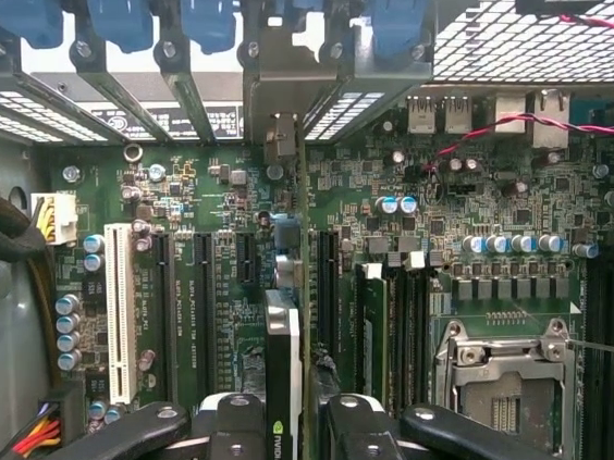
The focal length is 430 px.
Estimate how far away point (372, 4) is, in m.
0.094
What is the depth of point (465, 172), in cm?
21.6
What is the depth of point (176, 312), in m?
0.215
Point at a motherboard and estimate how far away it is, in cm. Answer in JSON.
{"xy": [443, 258], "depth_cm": 22.0}
